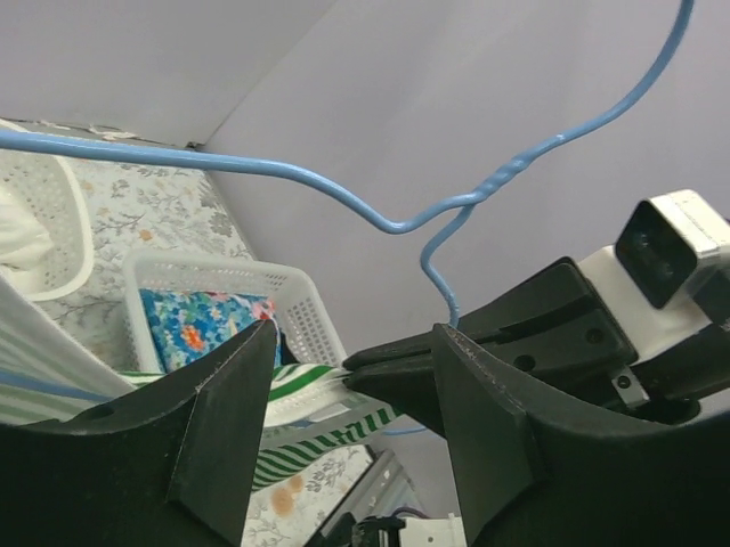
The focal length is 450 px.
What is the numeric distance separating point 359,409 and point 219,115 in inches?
33.19

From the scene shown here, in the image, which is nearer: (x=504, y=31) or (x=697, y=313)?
(x=697, y=313)

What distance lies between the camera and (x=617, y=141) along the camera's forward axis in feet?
2.063

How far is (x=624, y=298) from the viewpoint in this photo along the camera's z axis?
0.717 ft

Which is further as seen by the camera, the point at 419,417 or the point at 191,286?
the point at 191,286

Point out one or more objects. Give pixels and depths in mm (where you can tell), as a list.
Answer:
- striped fabric (308, 439): 226 mm
- hanger (399, 223)

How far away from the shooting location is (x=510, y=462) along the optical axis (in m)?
0.074

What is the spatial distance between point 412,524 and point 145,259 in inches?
18.13

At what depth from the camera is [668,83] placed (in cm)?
59.3

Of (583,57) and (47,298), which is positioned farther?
(583,57)

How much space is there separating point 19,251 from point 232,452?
1.736 feet

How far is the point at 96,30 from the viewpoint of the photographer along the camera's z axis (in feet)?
1.980

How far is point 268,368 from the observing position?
14.0cm

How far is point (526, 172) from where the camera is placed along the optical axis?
69.0cm

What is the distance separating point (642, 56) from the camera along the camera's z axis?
1.962ft

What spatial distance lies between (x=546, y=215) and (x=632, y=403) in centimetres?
53.7

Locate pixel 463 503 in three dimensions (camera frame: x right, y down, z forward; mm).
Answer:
(26, 54, 106)

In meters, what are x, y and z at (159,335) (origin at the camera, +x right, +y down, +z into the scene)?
(-0.237, 0.070, 0.537)
